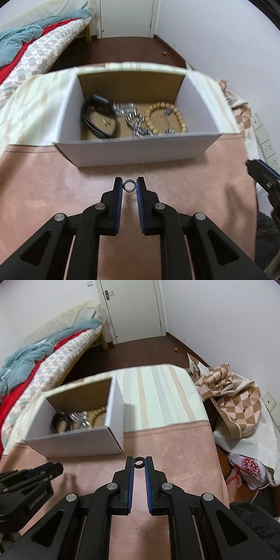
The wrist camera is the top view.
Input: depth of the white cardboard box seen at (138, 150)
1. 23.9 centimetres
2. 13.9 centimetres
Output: 2. 13.9 centimetres
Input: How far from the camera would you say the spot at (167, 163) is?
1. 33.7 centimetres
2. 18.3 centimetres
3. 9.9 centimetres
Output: 2. 18.3 centimetres
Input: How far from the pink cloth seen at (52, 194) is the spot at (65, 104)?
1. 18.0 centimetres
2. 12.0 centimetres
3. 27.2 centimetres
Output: 2. 12.0 centimetres
